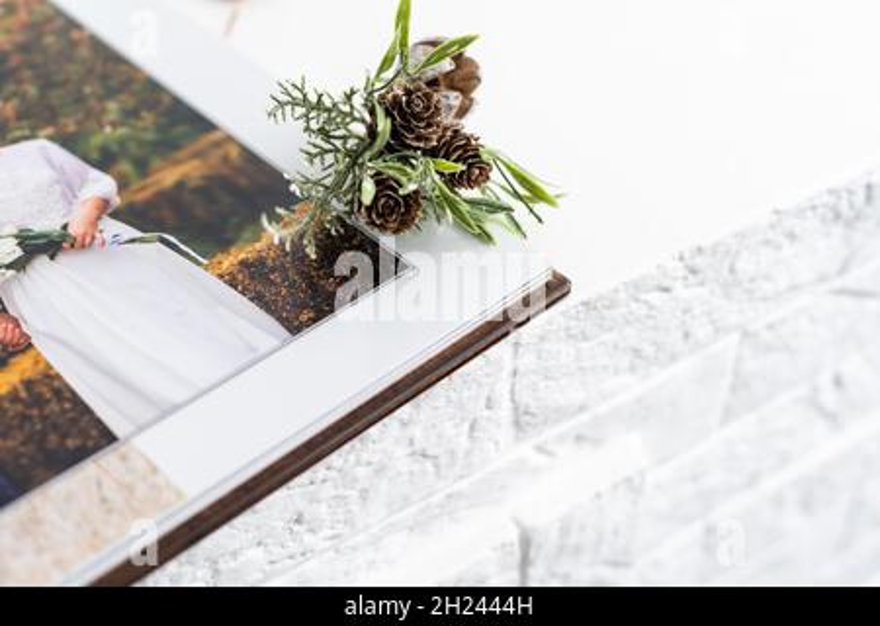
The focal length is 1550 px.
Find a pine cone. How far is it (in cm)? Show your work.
Position in the image: (458, 79)
Endpoints: (435, 40), (472, 108)
Size in the image = √((472 − 435)² + (108 − 40)²) = 77 px
Real size ≈ 2.8 cm
Depth = focal length × real size ÷ size in the image = 1550 × 2.8 ÷ 77 = 56.4 cm
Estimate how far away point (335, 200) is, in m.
0.565
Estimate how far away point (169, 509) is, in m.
0.484
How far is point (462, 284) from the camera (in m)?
0.542
